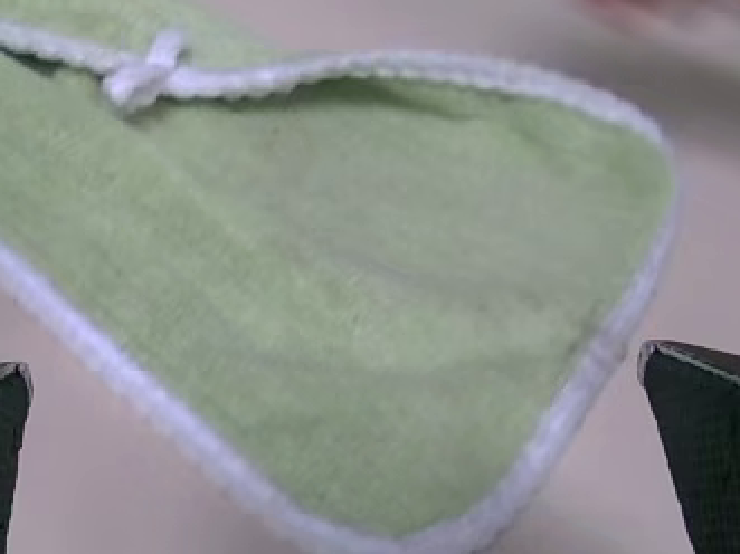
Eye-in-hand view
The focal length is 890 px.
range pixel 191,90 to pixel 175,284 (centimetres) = 9.6
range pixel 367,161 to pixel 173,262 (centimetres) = 9.5
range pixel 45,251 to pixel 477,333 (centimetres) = 13.3
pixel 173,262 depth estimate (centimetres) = 26.3
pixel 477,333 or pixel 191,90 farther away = pixel 191,90
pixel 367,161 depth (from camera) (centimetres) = 32.8
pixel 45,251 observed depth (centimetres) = 25.2
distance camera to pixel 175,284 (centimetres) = 25.7
